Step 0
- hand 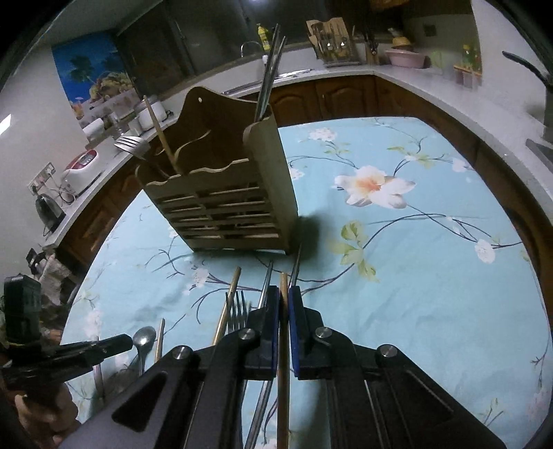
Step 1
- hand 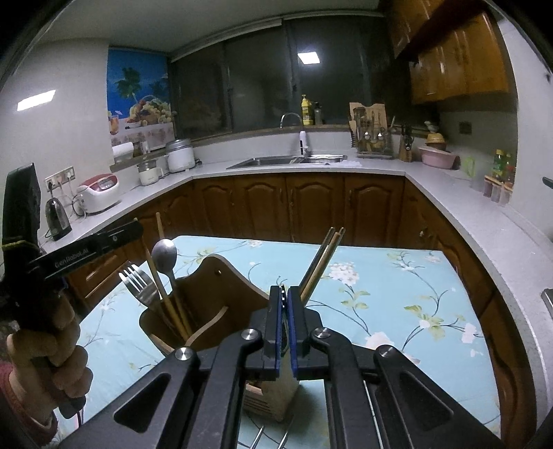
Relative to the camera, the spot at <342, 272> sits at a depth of 39 cm.
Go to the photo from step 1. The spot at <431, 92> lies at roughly 81 cm from the camera.
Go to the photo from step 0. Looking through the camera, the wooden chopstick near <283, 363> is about 9 cm away.
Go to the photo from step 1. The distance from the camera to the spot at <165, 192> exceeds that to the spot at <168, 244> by 96 cm.
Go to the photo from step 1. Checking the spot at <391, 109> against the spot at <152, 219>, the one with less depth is the spot at <152, 219>.
